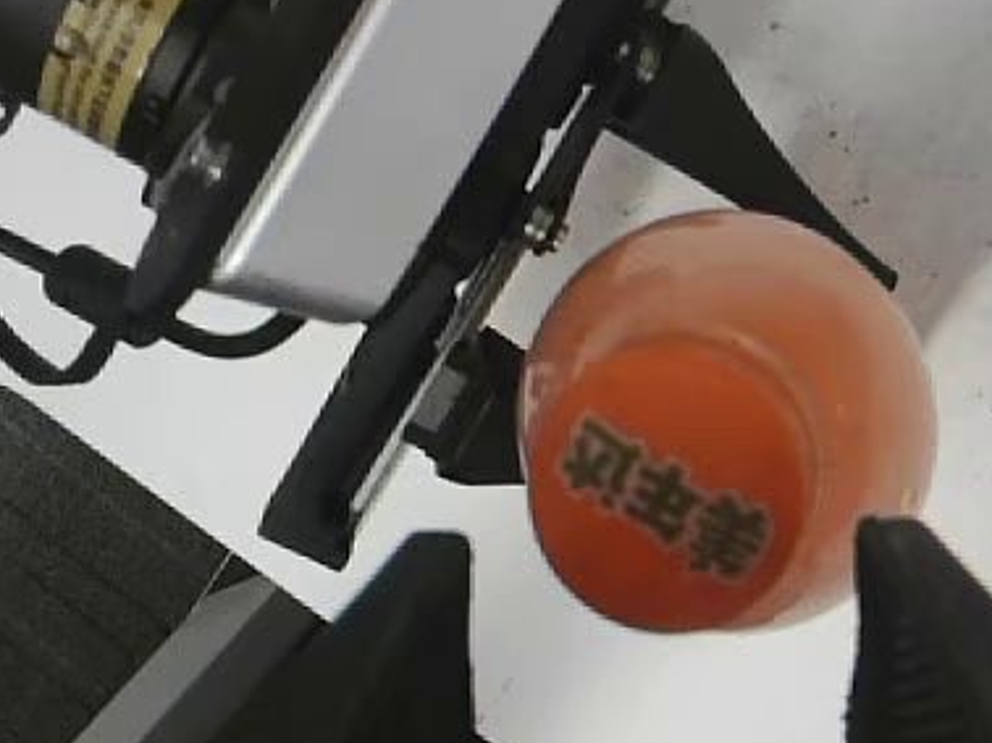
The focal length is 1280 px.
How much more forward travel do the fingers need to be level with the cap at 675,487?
The cap at 675,487: 0.8 centimetres.
